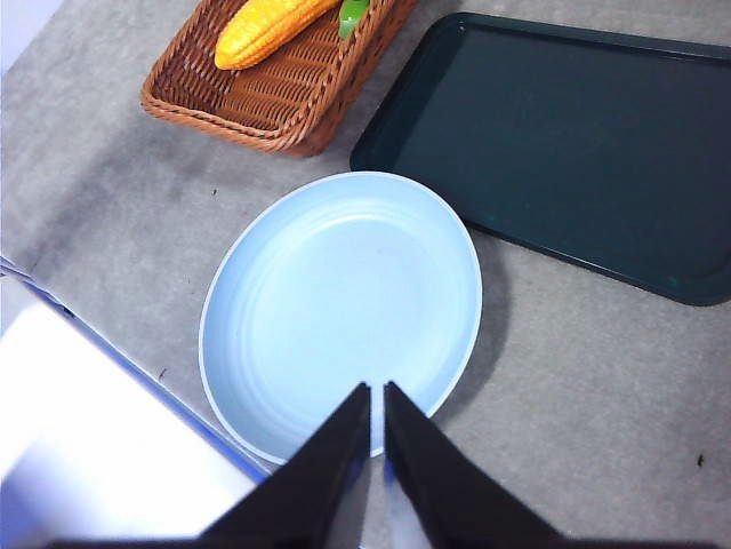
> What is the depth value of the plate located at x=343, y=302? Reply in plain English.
Seen from the camera, the plate located at x=343, y=302 lies at a depth of 35.4 centimeters.
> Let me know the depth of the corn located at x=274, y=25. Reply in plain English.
The depth of the corn located at x=274, y=25 is 44.8 centimeters.
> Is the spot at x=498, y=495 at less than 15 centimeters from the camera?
Yes.
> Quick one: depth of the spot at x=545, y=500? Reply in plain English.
The distance from the camera to the spot at x=545, y=500 is 26.2 centimeters.
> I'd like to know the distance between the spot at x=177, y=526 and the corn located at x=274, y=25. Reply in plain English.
Straight-line distance, the spot at x=177, y=526 to the corn located at x=274, y=25: 39.5 centimeters.
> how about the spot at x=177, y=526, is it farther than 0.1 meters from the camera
Yes.
